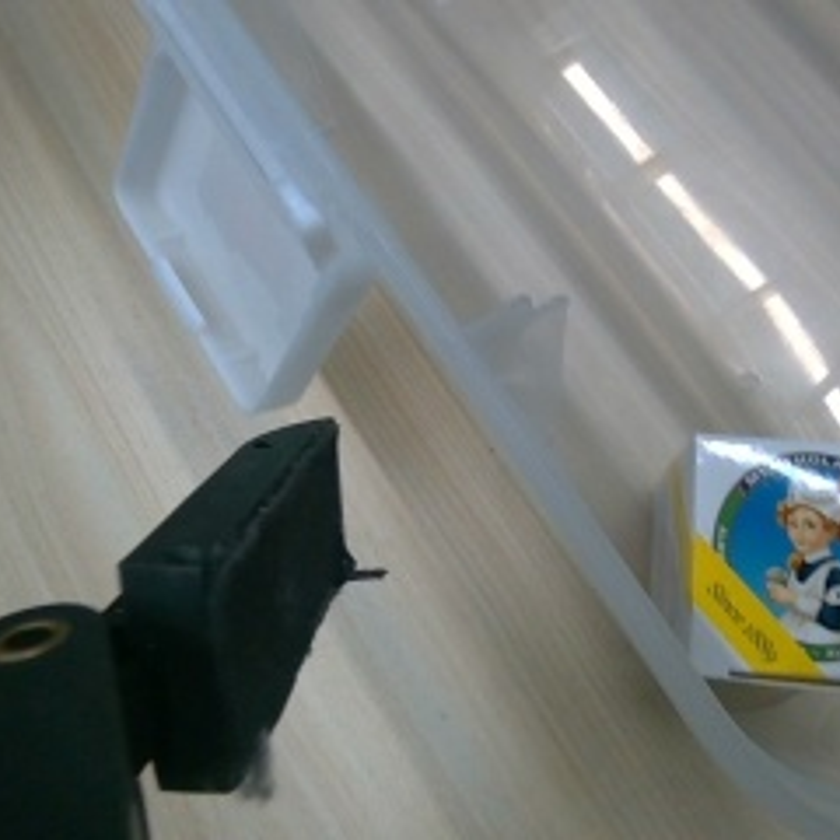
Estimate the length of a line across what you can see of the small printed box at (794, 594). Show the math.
True span ≈ 4.3 cm
Edges: (789, 680), (804, 442)
Apparent span = √((804 − 789)² + (680 − 442)²) = 238 px
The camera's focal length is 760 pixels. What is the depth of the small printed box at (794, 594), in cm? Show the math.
Depth = focal length × true span ÷ apparent span = 760 × 4.3 ÷ 238 = 13.7 cm
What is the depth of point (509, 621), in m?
0.200
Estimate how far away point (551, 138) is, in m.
0.236
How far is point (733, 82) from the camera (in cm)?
24.2
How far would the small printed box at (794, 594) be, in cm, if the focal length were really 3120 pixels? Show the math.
Depth = focal length × true span ÷ apparent span = 3120 × 4.3 ÷ 238 = 56.4 cm
